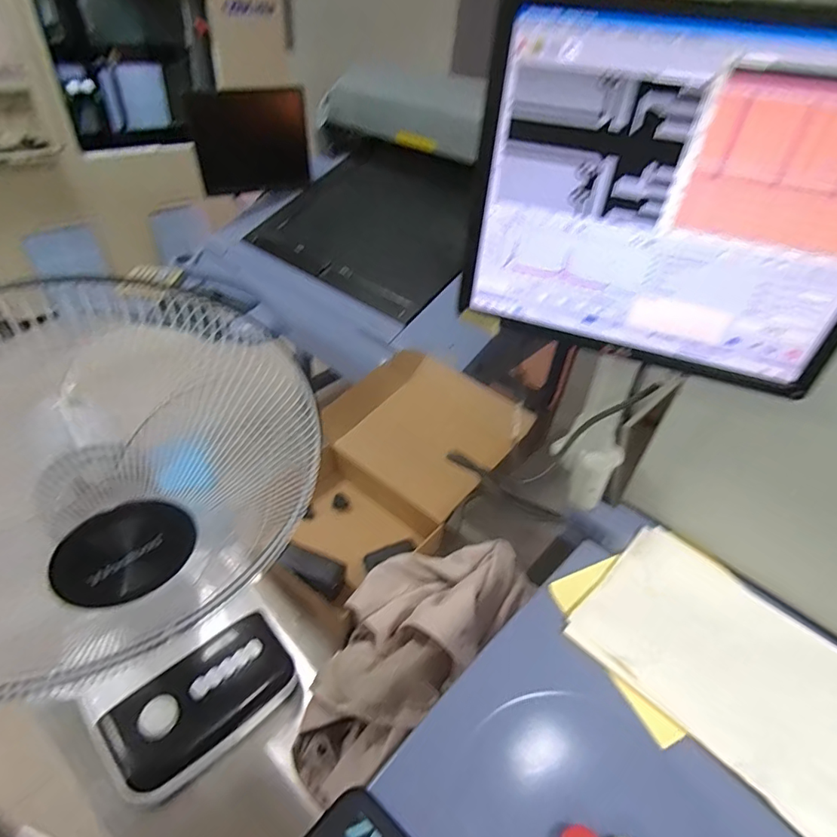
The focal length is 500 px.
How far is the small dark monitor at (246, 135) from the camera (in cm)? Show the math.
Edge pixels: (189, 133), (307, 133)
Actual size ≈ 39.9 cm
Size in pixels = 307 − 189 = 118 px
Distance from the camera = focal length × actual size / size in pixels = 500 × 39.9 / 118 = 169.1 cm
